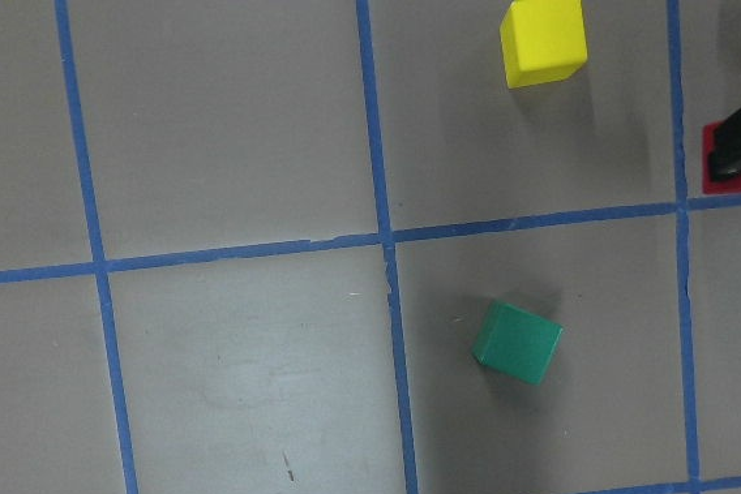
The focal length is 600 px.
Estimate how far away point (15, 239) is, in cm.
49.8
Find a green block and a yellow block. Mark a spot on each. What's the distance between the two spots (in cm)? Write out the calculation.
Green block: pixel (517, 342), depth ≈ 45.2 cm
Yellow block: pixel (543, 31), depth ≈ 43.0 cm
Gap across the image ≈ 22.2 cm
Depth gap = 45.2 − 43.0 = 2.2 cm
Total distance = √(gap across the image² + depth gap²) = √(22.2² + 2.2²) = 22.3 cm
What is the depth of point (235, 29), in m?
0.478
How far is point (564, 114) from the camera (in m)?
0.483
